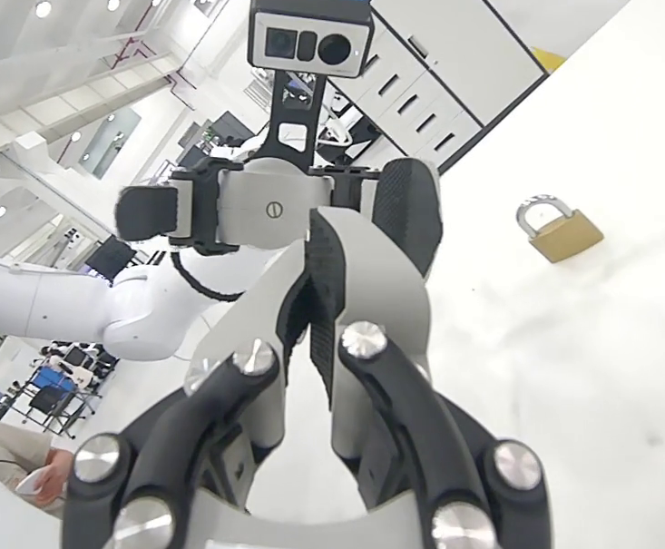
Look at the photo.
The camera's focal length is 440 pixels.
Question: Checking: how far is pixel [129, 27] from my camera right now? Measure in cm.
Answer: 528.6 cm

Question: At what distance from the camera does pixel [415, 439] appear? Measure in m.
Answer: 0.073 m

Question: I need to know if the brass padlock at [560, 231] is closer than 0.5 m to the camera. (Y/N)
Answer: Y

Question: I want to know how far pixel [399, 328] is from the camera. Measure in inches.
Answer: 3.5 in

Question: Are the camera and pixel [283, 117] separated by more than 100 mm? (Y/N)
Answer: Y

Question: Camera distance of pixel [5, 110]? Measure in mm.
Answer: 4390 mm

